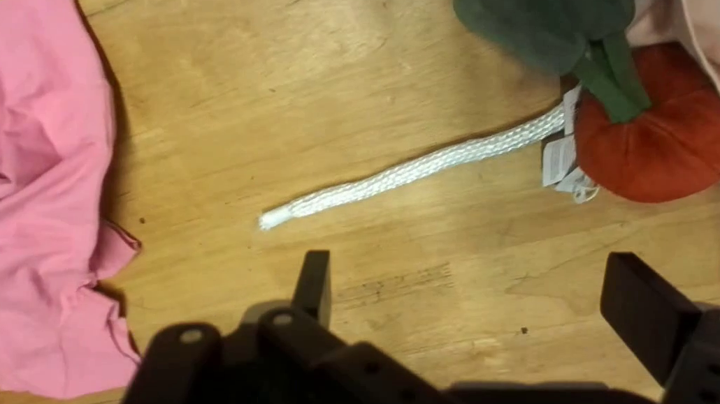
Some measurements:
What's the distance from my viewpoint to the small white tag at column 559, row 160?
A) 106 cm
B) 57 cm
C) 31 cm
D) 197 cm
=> C
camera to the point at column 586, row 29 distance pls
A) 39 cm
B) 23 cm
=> B
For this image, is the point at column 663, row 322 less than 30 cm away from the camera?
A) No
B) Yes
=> B
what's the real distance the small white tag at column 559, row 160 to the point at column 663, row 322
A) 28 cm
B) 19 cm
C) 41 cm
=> B
